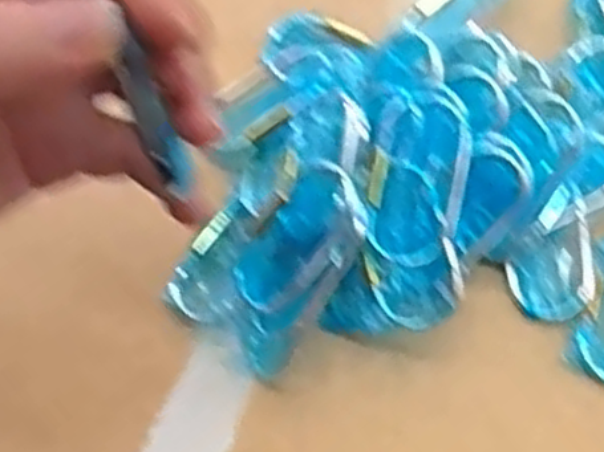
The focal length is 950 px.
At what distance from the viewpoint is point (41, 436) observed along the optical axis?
1.152 feet

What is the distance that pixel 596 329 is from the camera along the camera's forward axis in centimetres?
33.8

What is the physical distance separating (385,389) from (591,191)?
0.346ft

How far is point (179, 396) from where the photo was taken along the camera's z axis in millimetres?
346

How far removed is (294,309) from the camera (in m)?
0.332

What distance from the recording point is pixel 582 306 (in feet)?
1.118

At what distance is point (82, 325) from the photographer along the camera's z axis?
365 mm

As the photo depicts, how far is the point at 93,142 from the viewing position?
308mm

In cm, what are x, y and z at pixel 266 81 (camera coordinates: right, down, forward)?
(-1.3, -5.6, 38.7)

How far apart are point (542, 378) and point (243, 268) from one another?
115mm

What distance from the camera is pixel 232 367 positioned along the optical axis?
0.345 m

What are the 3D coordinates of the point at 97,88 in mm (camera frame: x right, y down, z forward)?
(-62, -42, 308)

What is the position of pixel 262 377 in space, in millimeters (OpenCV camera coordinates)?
(-14, 55, 342)

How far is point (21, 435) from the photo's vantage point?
0.351 m
